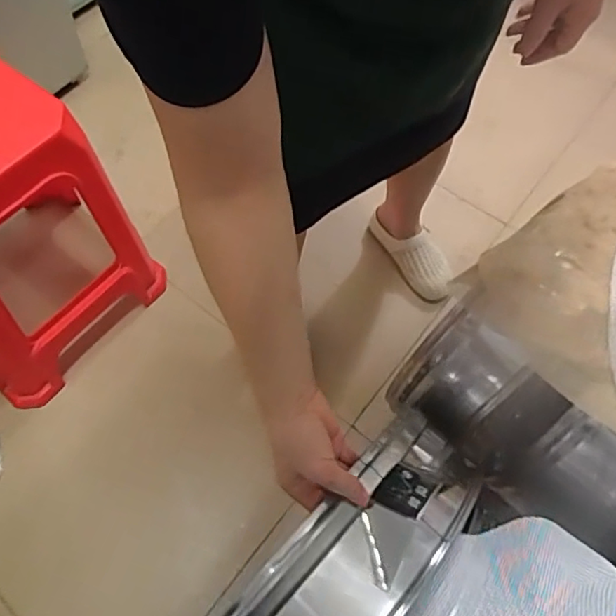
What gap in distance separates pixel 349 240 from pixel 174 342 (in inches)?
17.66

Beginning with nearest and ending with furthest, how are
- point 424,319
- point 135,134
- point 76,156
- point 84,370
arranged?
point 76,156, point 84,370, point 424,319, point 135,134

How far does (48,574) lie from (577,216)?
3.118 feet

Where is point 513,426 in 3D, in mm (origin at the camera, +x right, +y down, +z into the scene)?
(273, 158, 807)

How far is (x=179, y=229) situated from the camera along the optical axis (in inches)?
48.04

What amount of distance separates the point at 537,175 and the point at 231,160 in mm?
1279

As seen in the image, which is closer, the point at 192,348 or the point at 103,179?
the point at 103,179

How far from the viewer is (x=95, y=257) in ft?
3.924

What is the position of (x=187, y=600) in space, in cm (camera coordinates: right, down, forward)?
(-20.2, 47.7, 91.7)

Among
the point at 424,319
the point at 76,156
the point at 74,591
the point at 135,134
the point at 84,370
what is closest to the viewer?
the point at 76,156

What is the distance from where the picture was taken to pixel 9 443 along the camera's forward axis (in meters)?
0.992

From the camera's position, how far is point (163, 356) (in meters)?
1.110

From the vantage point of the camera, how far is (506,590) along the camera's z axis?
1.725 ft

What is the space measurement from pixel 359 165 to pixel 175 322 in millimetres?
582

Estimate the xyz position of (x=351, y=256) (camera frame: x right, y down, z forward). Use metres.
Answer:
(0.091, -0.118, 1.238)

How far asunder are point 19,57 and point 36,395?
2.517 ft

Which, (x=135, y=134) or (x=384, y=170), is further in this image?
(x=135, y=134)

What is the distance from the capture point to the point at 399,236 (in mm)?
1161

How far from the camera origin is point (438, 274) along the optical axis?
1193mm

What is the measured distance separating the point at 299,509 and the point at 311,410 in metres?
0.528

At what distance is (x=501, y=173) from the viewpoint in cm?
145.5

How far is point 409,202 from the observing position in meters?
1.083
